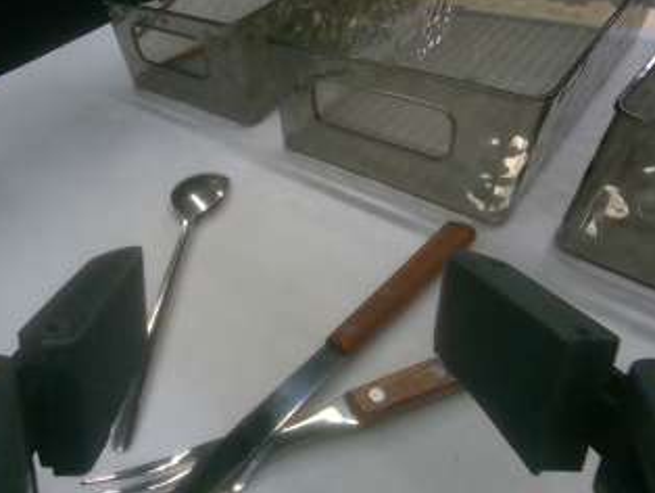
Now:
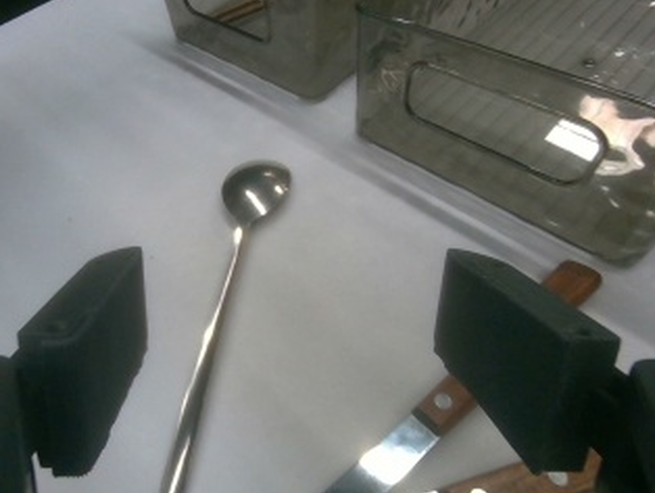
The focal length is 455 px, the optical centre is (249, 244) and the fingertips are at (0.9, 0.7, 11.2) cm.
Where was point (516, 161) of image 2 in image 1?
[402, 147]
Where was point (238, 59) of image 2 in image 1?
[187, 98]
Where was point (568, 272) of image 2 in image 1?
[449, 230]
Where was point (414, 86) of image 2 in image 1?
[321, 99]
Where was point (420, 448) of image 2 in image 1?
[331, 367]
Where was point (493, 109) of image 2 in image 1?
[385, 110]
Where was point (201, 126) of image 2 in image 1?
[154, 150]
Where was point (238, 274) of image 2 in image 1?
[183, 258]
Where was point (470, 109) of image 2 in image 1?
[368, 113]
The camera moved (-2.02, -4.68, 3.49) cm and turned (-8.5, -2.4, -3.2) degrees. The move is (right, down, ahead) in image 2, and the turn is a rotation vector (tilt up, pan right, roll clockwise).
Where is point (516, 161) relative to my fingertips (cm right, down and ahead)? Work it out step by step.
In image 1: (402, 147)
Lens distortion: small
Corrected for the turn = (402, 147) rotated by (8.5, 2.4, 3.2) degrees = (438, 81)
Disparity in y = 81 − 161 = -80 px
Pixels from centre = 81 − 244 = -163 px
Depth = (focal length × move down − pixels from centre × move ahead) ÷ disparity = (455 × (-4.68) − (-163) × 3.49) ÷ (-80) = (-2129.4 − (-568.87)) ÷ (-80) = -1560.53 ÷ (-80) = 19.5 cm
Right of the camera = (x − centre x) × depth ÷ focal length = (516 − 249) × 19.5 ÷ 455 = 11.4 cm
Down from the camera = (y − centre y) × depth ÷ focal length = (161 − 244) × 19.5 ÷ 455 = -3.6 cm
From the fingertips = (right, down, depth) − fingertips = (11.4, -3.6, 19.5) − (0.9, 0.7, 11.2) = (10.5, -4.3, 8.3) cm
Between the fingers? no
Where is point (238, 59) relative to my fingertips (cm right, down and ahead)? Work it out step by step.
In image 1: (187, 98)
Lens distortion: small
Corrected for the turn = (187, 98) rotated by (8.5, 2.4, 3.2) degrees = (214, 17)
Disparity in y = 17 − 59 = -42 px
Pixels from centre = 17 − 244 = -227 px
Depth = (focal length × move down − pixels from centre × move ahead) ÷ disparity = (455 × (-4.68) − (-227) × 3.49) ÷ (-42) = (-2129.4 − (-792.23)) ÷ (-42) = -1337.17 ÷ (-42) = 31.8 cm
Right of the camera = (x − centre x) × depth ÷ focal length = (238 − 249) × 31.8 ÷ 455 = -0.8 cm
Down from the camera = (y − centre y) × depth ÷ focal length = (59 − 244) × 31.8 ÷ 455 = -12.9 cm
From the fingertips = (right, down, depth) − fingertips = (-0.8, -12.9, 31.8) − (0.9, 0.7, 11.2) = (-1.7, -13.6, 20.6) cm
Between the fingers? no
